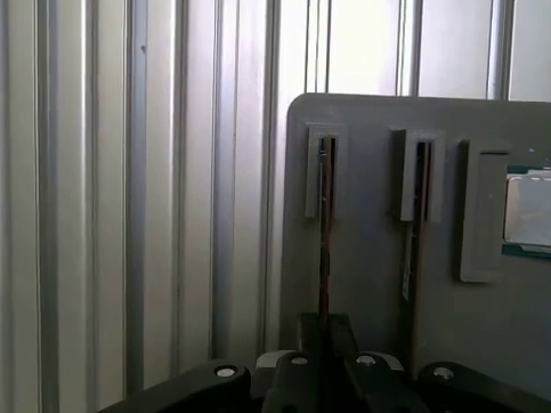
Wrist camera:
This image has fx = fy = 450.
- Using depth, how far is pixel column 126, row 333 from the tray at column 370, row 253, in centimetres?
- 11.7 cm.
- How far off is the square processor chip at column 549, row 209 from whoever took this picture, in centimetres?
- 17.7 cm.
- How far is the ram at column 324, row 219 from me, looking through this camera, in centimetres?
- 18.9 cm.
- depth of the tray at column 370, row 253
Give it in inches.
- 7.6 in.
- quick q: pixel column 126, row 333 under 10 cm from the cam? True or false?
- False.
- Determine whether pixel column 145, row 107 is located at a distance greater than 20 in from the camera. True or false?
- False.
